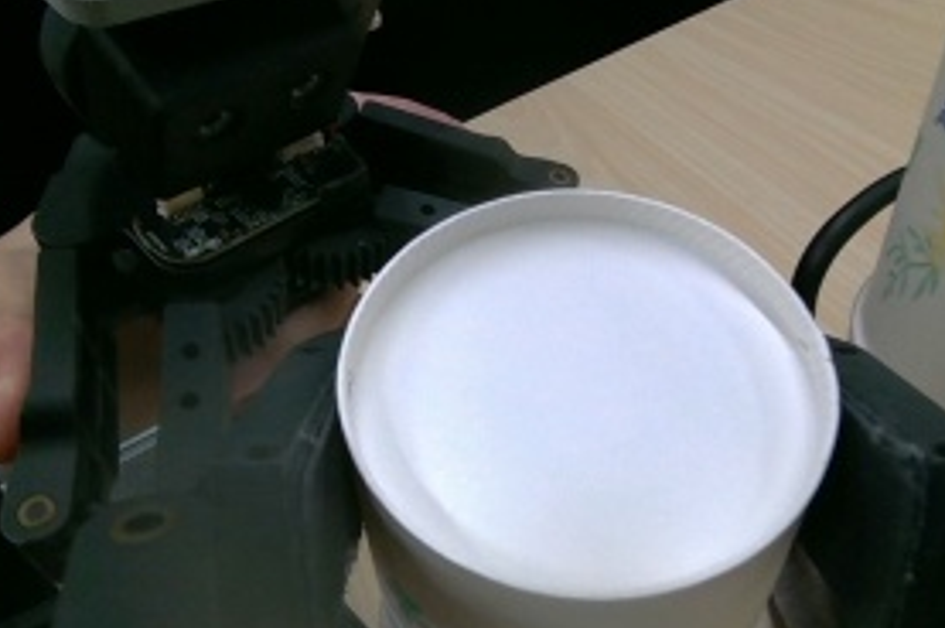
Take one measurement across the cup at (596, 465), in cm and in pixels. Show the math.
True size: about 4.7 cm
Edges: (359, 465), (823, 465)
Size in pixels = 823 - 359 = 464 px
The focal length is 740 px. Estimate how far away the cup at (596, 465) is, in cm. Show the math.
Distance from the camera = focal length * true size / size in pixels = 740 * 4.7 / 464 = 7.5 cm
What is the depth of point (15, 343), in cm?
13.4
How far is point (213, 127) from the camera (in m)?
0.125
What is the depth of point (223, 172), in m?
0.142
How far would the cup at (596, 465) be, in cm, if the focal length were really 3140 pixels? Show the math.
Distance from the camera = focal length * true size / size in pixels = 3140 * 4.7 / 464 = 31.8 cm
